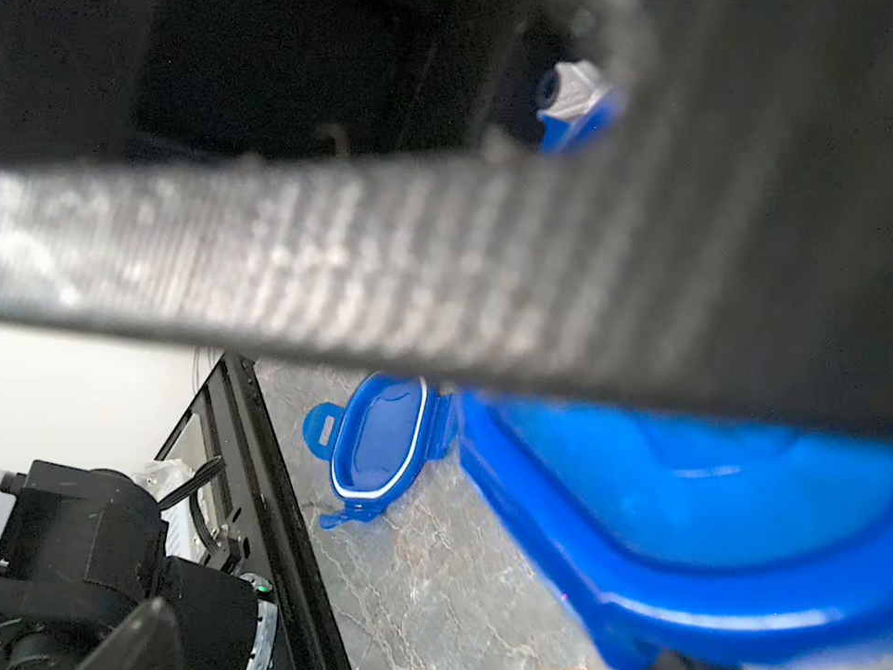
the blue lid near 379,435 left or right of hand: Left.
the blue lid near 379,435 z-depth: 14 inches.
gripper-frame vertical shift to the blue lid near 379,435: Down by 6 inches.
